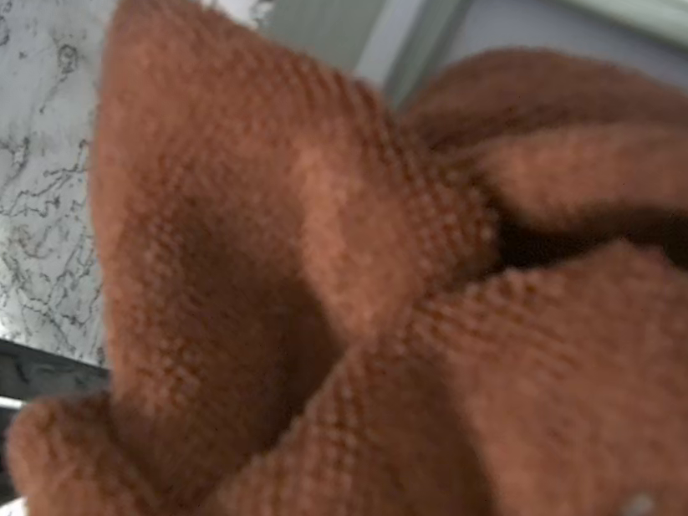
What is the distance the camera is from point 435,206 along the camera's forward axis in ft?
0.20

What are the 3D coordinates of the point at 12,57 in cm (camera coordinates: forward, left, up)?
(16.7, 9.9, 5.5)

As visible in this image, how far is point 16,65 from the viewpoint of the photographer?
0.17 metres

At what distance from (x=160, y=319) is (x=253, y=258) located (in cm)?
1.3

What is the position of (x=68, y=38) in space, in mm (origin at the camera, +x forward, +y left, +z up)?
(153, 75, 54)

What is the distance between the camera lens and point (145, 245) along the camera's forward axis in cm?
6.4

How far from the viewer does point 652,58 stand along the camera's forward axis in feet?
0.26

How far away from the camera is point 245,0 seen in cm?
12.1

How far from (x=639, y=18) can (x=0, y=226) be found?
0.569ft

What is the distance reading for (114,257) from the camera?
0.07 meters

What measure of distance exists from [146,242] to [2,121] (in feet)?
0.46

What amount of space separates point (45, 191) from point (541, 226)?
144mm

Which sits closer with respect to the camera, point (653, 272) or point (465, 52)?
point (653, 272)

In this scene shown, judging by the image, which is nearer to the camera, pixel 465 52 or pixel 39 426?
pixel 39 426

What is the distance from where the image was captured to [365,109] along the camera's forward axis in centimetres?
6.4

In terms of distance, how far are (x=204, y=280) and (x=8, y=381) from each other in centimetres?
6.8

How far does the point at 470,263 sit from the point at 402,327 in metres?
0.01

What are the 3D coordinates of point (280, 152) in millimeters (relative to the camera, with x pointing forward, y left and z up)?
(64, 7, 11)

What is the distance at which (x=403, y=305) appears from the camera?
6.2 centimetres

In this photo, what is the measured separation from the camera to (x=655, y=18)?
80mm
